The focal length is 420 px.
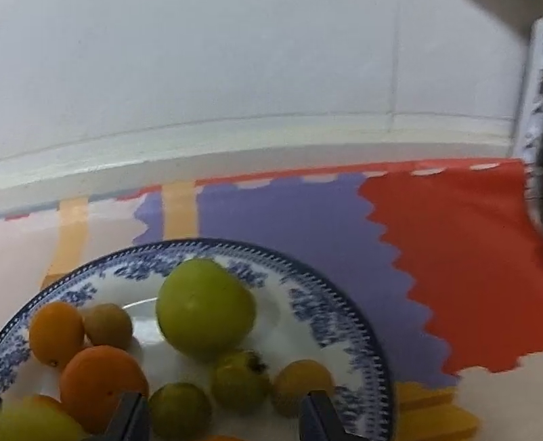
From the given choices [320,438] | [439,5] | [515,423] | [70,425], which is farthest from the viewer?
[439,5]

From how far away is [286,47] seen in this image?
0.292m

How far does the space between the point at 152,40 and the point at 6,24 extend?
11.3 cm

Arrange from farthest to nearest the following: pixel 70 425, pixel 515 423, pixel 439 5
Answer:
pixel 439 5
pixel 515 423
pixel 70 425

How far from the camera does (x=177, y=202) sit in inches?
12.42

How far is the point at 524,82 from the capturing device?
0.322 m

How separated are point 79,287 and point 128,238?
0.216 ft

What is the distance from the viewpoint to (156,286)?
244 mm

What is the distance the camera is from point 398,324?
226 mm

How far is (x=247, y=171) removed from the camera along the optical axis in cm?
32.8

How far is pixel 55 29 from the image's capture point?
0.828ft

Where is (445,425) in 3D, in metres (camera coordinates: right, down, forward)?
(0.088, 0.094, 0.172)

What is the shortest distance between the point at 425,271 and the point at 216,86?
0.647 ft

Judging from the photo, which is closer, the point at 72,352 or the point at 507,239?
the point at 72,352

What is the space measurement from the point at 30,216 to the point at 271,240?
203 mm

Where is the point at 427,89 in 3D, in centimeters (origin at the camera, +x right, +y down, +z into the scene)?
(13.1, -11.3, 32.3)

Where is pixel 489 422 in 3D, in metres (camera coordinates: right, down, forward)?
(0.113, 0.094, 0.171)

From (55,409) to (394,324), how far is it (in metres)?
0.180

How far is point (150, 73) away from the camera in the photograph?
0.287m

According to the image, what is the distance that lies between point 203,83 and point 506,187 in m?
0.261

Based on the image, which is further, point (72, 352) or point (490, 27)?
point (490, 27)

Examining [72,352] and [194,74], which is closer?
[72,352]

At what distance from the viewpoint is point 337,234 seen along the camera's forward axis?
0.954 ft
